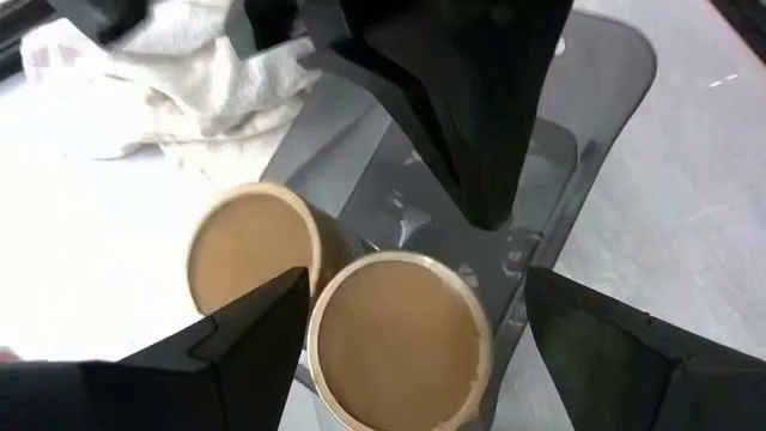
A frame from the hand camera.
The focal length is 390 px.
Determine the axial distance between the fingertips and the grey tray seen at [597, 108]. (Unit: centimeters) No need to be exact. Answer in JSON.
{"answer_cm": 15}

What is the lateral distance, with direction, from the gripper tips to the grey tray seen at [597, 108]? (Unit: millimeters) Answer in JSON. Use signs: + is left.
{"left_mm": -118}

